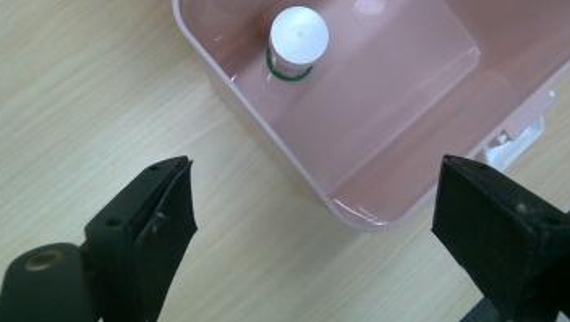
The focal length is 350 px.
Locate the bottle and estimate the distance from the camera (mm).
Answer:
[298, 44], 236 mm

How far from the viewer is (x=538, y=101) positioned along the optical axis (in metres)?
0.18

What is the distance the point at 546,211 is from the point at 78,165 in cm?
29.0

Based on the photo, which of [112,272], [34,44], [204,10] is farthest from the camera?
[34,44]

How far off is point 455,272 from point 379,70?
0.19 m

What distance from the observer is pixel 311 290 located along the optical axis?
293 millimetres

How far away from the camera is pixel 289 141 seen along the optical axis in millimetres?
289

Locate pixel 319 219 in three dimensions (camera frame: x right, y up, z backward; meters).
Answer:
(0.029, -0.048, -0.294)

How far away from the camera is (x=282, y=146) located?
0.17 meters

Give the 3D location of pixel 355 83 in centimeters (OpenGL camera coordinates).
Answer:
(6.0, 6.6, -29.7)

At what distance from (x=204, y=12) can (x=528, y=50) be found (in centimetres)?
22.8

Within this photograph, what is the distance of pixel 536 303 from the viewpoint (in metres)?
0.07

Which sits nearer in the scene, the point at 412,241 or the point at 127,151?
the point at 127,151

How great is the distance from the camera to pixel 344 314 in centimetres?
29.6

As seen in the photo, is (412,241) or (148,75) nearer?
(148,75)

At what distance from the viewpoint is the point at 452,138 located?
0.693 ft

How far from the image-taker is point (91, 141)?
270 millimetres

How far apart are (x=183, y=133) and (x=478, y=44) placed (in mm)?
266
